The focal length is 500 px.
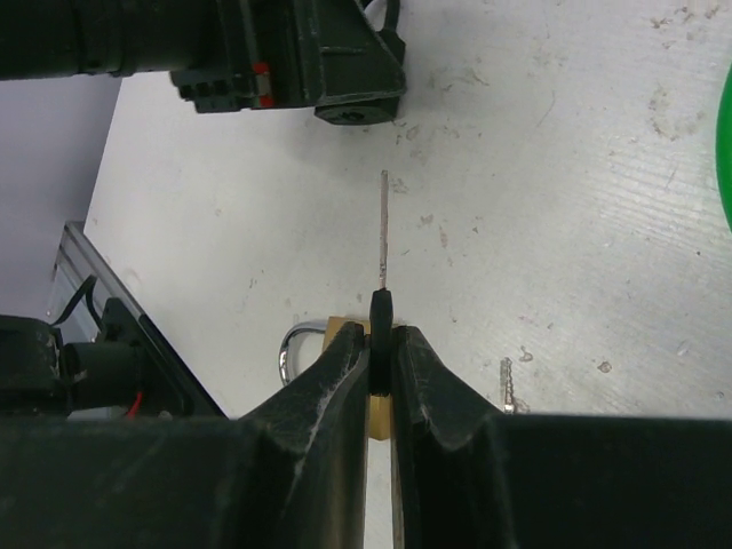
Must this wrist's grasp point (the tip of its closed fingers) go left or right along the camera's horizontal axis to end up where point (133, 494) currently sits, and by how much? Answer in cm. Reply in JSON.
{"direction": "left", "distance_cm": 1.9}

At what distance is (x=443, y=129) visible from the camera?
28.3cm

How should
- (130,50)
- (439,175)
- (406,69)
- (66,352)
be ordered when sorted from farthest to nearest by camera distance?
1. (66,352)
2. (406,69)
3. (439,175)
4. (130,50)

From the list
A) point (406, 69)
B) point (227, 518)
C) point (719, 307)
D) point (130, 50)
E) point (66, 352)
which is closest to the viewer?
point (227, 518)

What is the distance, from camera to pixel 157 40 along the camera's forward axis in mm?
221

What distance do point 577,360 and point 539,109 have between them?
0.410ft

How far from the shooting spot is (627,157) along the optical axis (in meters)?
0.21

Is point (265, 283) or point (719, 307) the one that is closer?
point (719, 307)

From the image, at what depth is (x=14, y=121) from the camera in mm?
595

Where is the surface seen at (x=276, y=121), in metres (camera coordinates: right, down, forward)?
(-0.070, -0.120, 0.393)

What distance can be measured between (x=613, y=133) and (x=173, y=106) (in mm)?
440

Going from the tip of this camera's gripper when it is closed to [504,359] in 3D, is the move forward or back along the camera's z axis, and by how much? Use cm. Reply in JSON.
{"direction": "forward", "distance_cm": 9.8}

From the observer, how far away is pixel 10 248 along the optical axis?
0.66 m

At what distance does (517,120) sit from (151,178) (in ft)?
1.36

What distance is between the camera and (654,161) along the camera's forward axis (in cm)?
20.7

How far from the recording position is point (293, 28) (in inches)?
8.40

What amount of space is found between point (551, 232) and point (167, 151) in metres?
0.42

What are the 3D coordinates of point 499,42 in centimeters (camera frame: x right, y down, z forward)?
(7.2, -12.5, 26.3)

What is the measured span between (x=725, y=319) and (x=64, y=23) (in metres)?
0.28

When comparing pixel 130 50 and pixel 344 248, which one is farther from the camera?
pixel 344 248

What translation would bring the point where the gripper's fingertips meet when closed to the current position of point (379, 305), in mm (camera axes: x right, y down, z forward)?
(0, -9, -11)

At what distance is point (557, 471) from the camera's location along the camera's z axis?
31mm

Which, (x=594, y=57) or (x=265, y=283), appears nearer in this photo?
(x=594, y=57)

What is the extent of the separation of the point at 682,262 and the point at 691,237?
0.01 metres

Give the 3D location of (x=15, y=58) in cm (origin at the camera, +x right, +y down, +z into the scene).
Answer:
(-13.3, -8.2, 19.3)

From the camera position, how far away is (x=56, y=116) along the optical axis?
62.0 cm

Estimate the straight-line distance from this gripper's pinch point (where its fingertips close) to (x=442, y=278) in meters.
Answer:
0.13
